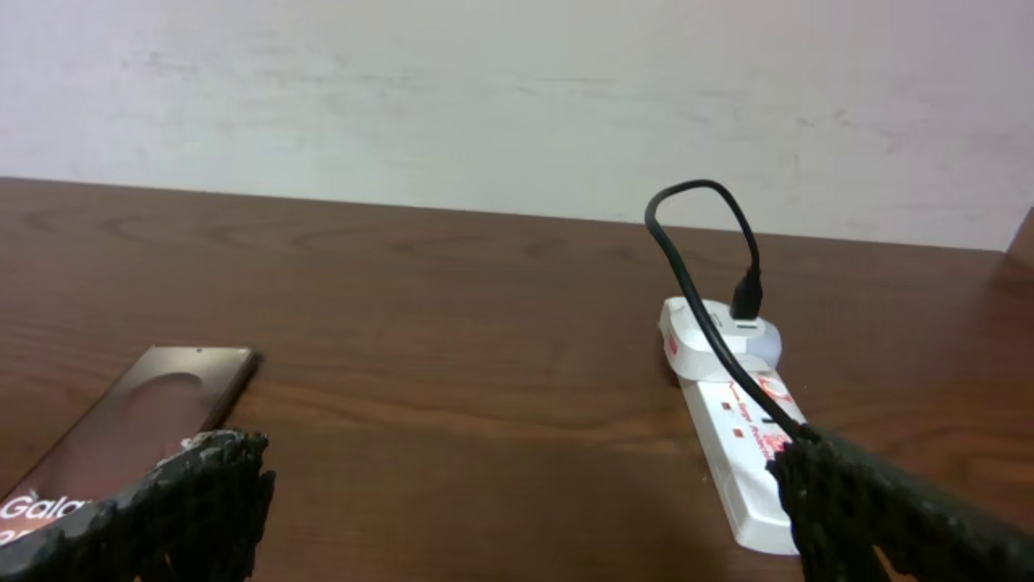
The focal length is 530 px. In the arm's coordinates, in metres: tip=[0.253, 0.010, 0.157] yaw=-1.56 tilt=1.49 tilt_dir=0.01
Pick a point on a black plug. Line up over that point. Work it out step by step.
Black plug: pixel (748, 293)
Going straight down, the gripper lands: below the picture
Offset right in the picture ≈ 0.152 m
Offset up in the picture ≈ 0.224 m
Picture right, in the arm's axes = (cos(yaw), sin(yaw)) = (cos(-1.56), sin(-1.56)) = (0.011, -1.000)
Picture up, in the arm's axes = (-sin(yaw), cos(yaw)) = (1.000, 0.011)
Move = offset right × picture right + offset up × picture up = 0.152 × (0.011, -1.000) + 0.224 × (1.000, 0.011) = (0.226, -0.150) m
New position = tip + move = (0.253, 0.010) + (0.226, -0.150) = (0.479, -0.140) m
Distance to move = √(0.226² + (-0.150)²) = 0.271 m
Lined up to begin with (within 0.02 m)? 0.271 ≥ 0.02, so no
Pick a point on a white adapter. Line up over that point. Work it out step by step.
White adapter: pixel (740, 435)
Going straight down, the gripper lands: below the picture
Offset right in the picture ≈ 0.136 m
Offset up in the picture ≈ 0.158 m
Picture right, in the arm's axes = (cos(yaw), sin(yaw)) = (cos(-1.56), sin(-1.56)) = (0.011, -1.000)
Picture up, in the arm's axes = (-sin(yaw), cos(yaw)) = (1.000, 0.011)
Move = offset right × picture right + offset up × picture up = 0.136 × (0.011, -1.000) + 0.158 × (1.000, 0.011) = (0.159, -0.134) m
New position = tip + move = (0.253, 0.010) + (0.159, -0.134) = (0.412, -0.124) m
Distance to move = √(0.159² + (-0.134)²) = 0.208 m
Lined up to begin with (within 0.02 m)? 0.208 ≥ 0.02, so no
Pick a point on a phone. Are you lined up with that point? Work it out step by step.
Phone: pixel (170, 396)
Going straight down, the gripper lands: below the picture
Offset right in the picture ≈ -0.211 m
Offset up in the picture ≈ 0.185 m
Picture right, in the arm's axes = (cos(yaw), sin(yaw)) = (cos(-1.56), sin(-1.56)) = (0.011, -1.000)
Picture up, in the arm's axes = (-sin(yaw), cos(yaw)) = (1.000, 0.011)
Move = offset right × picture right + offset up × picture up = -0.211 × (0.011, -1.000) + 0.185 × (1.000, 0.011) = (0.183, 0.213) m
New position = tip + move = (0.253, 0.010) + (0.183, 0.213) = (0.436, 0.223) m
Distance to move = √(0.183² + 0.213²) = 0.281 m
Lined up (within 0.02 m)? 0.281 ≥ 0.02, so no
